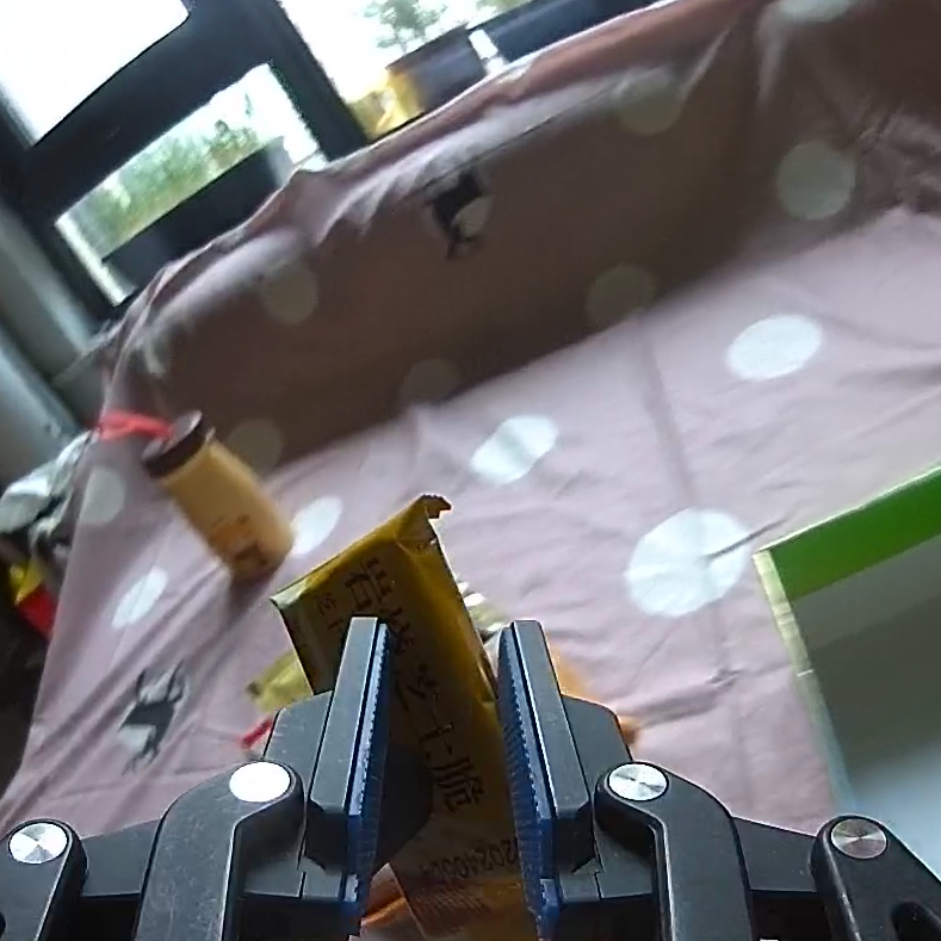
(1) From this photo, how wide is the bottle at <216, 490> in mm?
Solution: 65 millimetres
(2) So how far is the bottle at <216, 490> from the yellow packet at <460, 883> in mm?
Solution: 488 millimetres
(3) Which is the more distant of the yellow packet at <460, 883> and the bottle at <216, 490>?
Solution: the bottle
